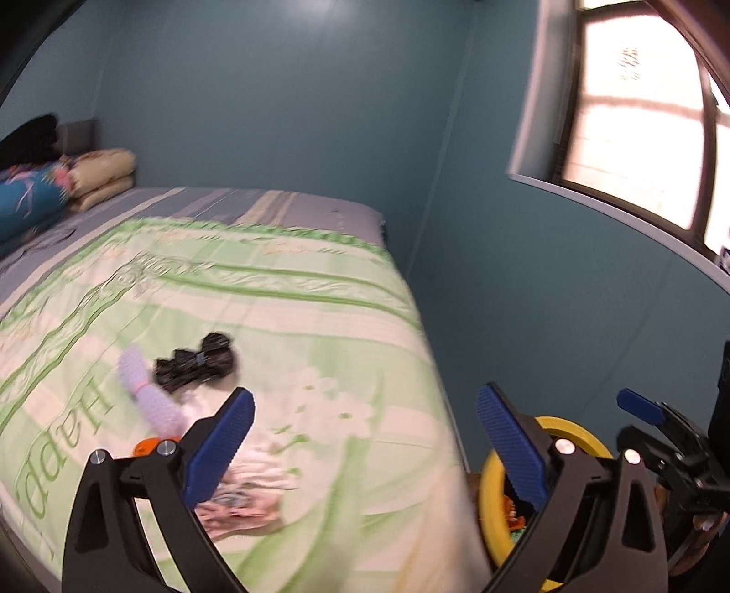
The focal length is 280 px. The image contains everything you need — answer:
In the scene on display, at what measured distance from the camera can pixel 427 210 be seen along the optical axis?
1.638 metres

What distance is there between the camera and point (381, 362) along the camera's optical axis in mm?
394

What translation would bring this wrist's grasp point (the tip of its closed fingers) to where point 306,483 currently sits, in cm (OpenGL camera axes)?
(-5.7, -13.5, -10.2)

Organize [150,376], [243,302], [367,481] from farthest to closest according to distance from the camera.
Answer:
[243,302], [150,376], [367,481]

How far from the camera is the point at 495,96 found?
851mm

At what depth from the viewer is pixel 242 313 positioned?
1.473 ft

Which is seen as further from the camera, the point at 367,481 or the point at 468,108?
the point at 468,108

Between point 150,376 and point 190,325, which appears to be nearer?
point 150,376

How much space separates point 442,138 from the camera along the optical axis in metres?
1.395

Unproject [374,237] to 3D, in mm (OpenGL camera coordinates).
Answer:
(35, 282, -1060)

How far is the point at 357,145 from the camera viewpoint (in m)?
1.419

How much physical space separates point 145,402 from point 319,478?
20.4 centimetres

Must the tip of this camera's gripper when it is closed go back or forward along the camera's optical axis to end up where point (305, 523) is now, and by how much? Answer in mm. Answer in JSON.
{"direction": "forward", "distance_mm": 67}

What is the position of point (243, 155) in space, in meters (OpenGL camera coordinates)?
(-0.738, 0.939, -1.394)

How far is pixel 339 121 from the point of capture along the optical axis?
52.45 inches

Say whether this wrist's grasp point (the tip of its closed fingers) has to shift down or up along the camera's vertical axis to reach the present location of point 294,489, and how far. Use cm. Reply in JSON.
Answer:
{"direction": "down", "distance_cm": 13.8}

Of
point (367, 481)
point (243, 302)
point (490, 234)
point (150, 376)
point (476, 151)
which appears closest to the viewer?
point (367, 481)

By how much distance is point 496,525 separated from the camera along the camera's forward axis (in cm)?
19.0

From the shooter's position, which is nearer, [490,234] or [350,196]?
[490,234]

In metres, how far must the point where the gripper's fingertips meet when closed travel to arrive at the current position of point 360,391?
0.224

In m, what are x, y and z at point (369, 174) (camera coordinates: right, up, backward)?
(0.026, 0.802, -1.520)

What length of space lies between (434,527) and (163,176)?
2.168 metres

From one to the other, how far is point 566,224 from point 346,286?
56.2 cm

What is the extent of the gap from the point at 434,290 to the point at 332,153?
38.39 inches

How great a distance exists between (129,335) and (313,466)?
36.2 cm

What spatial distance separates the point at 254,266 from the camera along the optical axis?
57.9 centimetres

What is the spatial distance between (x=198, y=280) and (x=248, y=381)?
0.296 meters
